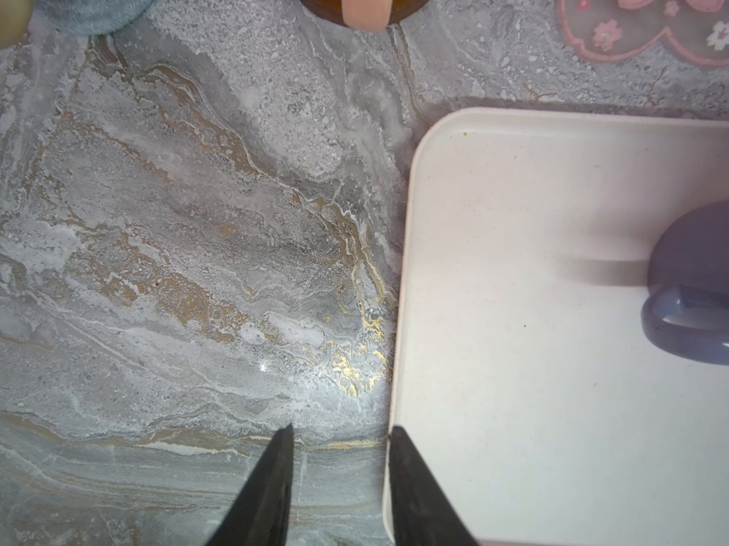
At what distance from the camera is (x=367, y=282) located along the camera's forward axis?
0.198 metres

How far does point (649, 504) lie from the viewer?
22.8cm

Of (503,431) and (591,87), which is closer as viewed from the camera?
(591,87)

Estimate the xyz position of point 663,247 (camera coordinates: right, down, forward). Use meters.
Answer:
(0.177, -0.014, 0.197)

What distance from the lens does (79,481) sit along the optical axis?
0.679ft

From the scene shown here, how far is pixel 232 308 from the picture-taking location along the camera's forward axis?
0.195 meters

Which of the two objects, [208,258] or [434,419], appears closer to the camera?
[208,258]

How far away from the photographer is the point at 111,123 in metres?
0.175

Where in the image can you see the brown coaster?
[320, 7]

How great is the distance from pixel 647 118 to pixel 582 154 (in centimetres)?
3.1

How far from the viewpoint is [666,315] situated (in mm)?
181

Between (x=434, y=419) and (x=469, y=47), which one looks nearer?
(x=469, y=47)

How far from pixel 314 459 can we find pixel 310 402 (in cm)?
4.0

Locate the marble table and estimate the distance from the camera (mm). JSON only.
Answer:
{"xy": [144, 237], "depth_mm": 186}

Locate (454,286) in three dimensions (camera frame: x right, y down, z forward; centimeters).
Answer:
(5.6, 0.8, 19.8)

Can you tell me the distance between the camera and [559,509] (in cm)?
22.5

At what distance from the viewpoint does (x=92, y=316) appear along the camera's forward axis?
191 mm

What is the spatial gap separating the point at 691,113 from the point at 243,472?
353 millimetres

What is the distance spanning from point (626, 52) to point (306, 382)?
0.265 meters

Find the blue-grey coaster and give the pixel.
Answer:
[96, 16]
